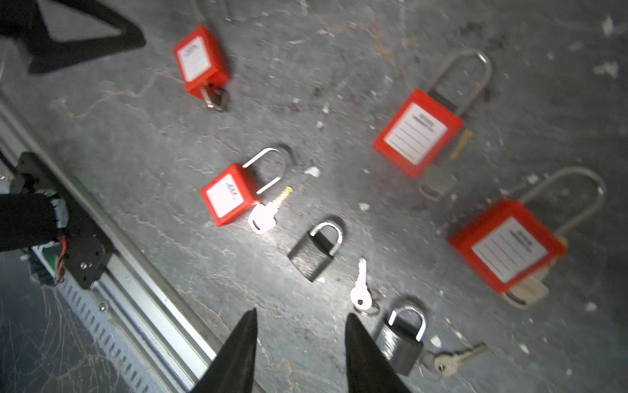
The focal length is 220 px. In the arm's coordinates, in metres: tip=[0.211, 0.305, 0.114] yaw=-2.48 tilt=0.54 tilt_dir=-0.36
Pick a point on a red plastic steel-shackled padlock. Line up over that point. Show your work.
Red plastic steel-shackled padlock: pixel (422, 128)
Going straight down, the gripper lands at: (331, 259)
Offset right in the image ~ 0.065 m
Offset up in the image ~ 0.093 m
Image right, in the arm's axes = (cos(yaw), sin(yaw)) = (cos(-2.48), sin(-2.48)) = (-0.789, -0.614)
Image up, in the arm's axes = (-sin(yaw), cos(yaw)) = (0.614, -0.789)
Move = offset right * image right + offset up * image up = 0.065 * (-0.789, -0.614) + 0.093 * (0.614, -0.789) = (0.006, -0.113) m
Goal = tip + move = (0.211, 0.305) + (0.006, -0.113) = (0.217, 0.192) m
Length of the move = sqrt(0.006**2 + (-0.113)**2) = 0.113 m
Lined up before the move (within 0.02 m)? 0.113 >= 0.02, so no
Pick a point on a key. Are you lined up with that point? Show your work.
Key: pixel (448, 362)
Going straight down, the gripper lands at: (331, 259)
Offset right in the image ~ 0.089 m
Offset up in the image ~ -0.069 m
Image right, in the arm's axes = (cos(yaw), sin(yaw)) = (cos(-2.48), sin(-2.48)) = (-0.789, -0.614)
Image up, in the arm's axes = (-sin(yaw), cos(yaw)) = (0.614, -0.789)
Move = offset right * image right + offset up * image up = 0.089 * (-0.789, -0.614) + (-0.069) * (0.614, -0.789) = (-0.113, 0.000) m
Goal = tip + move = (0.211, 0.305) + (-0.113, 0.000) = (0.098, 0.305) m
Length of the move = sqrt((-0.113)**2 + 0.000**2) = 0.113 m
Lined up (within 0.02 m)? 0.113 >= 0.02, so no
